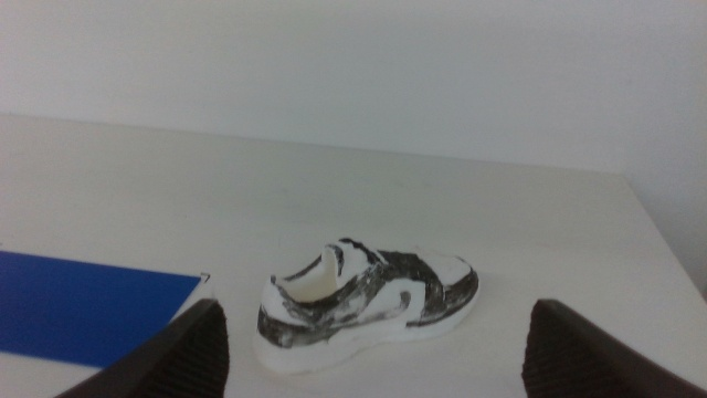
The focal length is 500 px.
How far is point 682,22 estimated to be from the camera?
0.541 m

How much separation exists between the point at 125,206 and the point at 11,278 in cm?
12.1

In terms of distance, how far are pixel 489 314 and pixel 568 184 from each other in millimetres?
280

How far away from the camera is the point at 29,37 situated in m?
0.644

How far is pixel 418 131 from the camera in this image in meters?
0.642

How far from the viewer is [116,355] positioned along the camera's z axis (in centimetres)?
32.9

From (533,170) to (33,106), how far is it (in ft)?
2.213

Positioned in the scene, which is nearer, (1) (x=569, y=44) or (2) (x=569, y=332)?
(2) (x=569, y=332)

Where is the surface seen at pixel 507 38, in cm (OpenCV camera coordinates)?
(17.6, -18.3, 57.4)

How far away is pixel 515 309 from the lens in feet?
1.289

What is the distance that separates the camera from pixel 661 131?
60.0cm

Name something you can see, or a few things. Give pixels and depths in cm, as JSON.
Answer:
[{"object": "mat", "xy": [88, 310], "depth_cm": 36.5}, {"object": "shoe", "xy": [369, 296], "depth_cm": 33.3}]

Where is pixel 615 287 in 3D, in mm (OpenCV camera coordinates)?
(220, 76, 422)

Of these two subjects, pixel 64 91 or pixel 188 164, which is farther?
pixel 64 91

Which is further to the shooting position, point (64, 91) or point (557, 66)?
point (64, 91)

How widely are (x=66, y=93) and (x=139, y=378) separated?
713 millimetres

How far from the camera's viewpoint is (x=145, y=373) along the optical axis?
3.15 inches

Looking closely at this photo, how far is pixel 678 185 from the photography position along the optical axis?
2.057 ft
